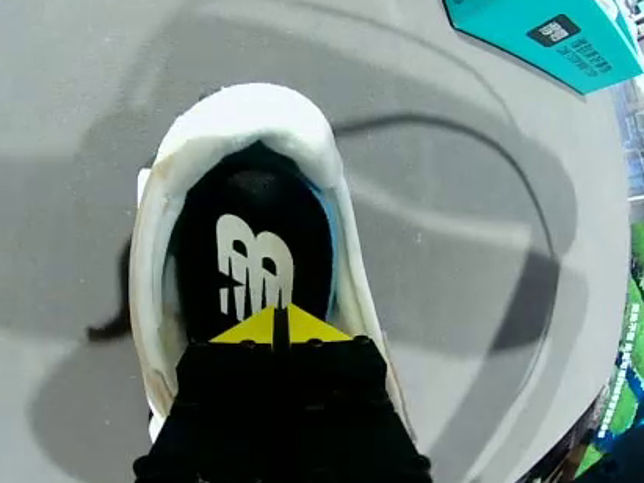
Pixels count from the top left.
Measure the surface at (80, 171) to the surface at (420, 174), straight line.
A: 66 millimeters B: 424 millimeters C: 228 millimeters D: 122 millimeters
C
Measure how far the surface at (124, 342) and the surface at (524, 297) are from each other.
A: 351 millimeters B: 231 millimeters
A
please estimate depth for the surface at (524, 297)
A: 463 millimeters B: 196 millimeters C: 301 millimeters
C
Depth-wise, the surface at (472, 223) or the surface at (124, 342): which comes first?
A: the surface at (472, 223) B: the surface at (124, 342)
B
what depth is the surface at (176, 66) at
A: 41 millimeters B: 166 millimeters C: 65 millimeters D: 104 millimeters
B
Depth reading at the surface at (420, 174)?
A: 238 millimeters B: 384 millimeters
A
Estimate the distance between the camera and the surface at (86, 8).
A: 136 millimeters B: 71 millimeters C: 260 millimeters
A
